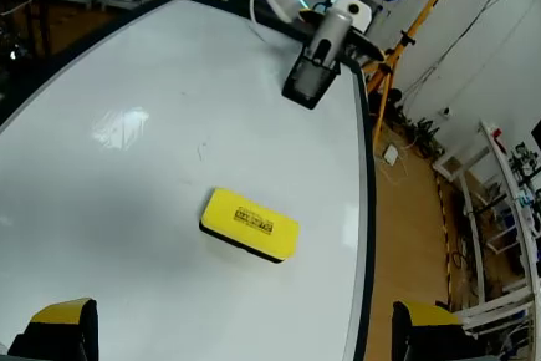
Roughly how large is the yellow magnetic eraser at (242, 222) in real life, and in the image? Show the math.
True span ≈ 11.1 cm
Endpoints: (206, 206), (295, 247)
Apparent span = √((295 - 206)² + (247 - 206)²) = 98 px
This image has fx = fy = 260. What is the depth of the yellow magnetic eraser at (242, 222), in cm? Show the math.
Depth = focal length · true span / apparent span = 260 · 11.1 / 98 = 29.4 cm
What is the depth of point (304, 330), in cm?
26.7
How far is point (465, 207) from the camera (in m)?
1.812
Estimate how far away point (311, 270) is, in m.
0.310
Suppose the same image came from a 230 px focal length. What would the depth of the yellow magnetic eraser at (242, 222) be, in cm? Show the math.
Depth = focal length · true span / apparent span = 230 · 11.1 / 98 = 26.1 cm
